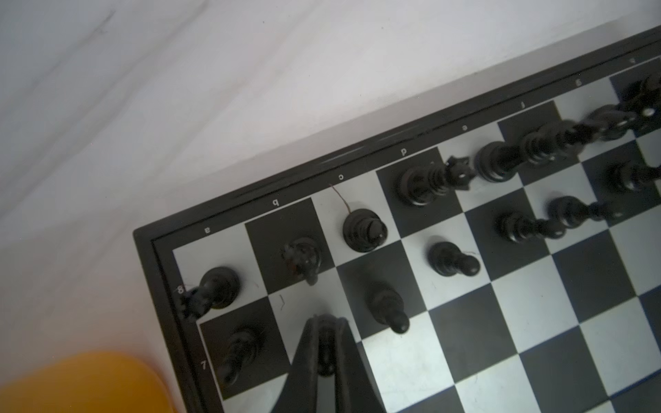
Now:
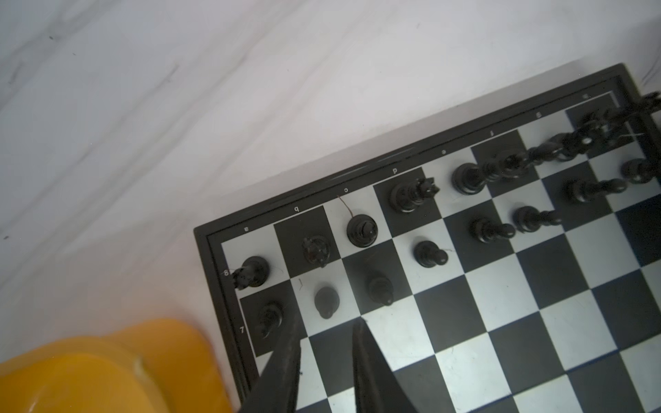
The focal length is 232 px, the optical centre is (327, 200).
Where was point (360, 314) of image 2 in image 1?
[361, 338]
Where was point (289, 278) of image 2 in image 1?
[267, 294]
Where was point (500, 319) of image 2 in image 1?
[533, 338]
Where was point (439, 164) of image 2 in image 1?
[459, 143]
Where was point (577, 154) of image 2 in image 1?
[628, 130]
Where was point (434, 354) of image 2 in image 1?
[454, 385]
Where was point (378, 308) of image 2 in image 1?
[383, 330]
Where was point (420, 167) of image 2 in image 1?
[436, 147]
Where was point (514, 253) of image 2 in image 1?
[550, 255]
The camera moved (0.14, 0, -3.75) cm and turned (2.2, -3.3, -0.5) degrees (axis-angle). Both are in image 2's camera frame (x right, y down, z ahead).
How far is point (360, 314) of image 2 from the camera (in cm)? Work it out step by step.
Match in image 1: (361, 338)
Lens distortion: small, but non-square pixels can throw off triangulation
Depth ≈ 14.8 cm
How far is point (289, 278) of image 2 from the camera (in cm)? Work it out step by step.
Match in image 1: (267, 294)
Lens distortion: small
Corrected for the turn = (267, 294) rotated by (-2.2, 3.3, 0.5) degrees = (279, 303)
Disparity in y = 303 − 278 = 25 px
Pixels from centre = 303 − 200 = 103 px
Depth = (focal length × move down − pixels from centre × move ahead) ÷ disparity = (232 × 0 − 103 × (-3.75)) ÷ 25 = (0 − (-386.25)) ÷ 25 = 386.25 ÷ 25 = 15.4 cm
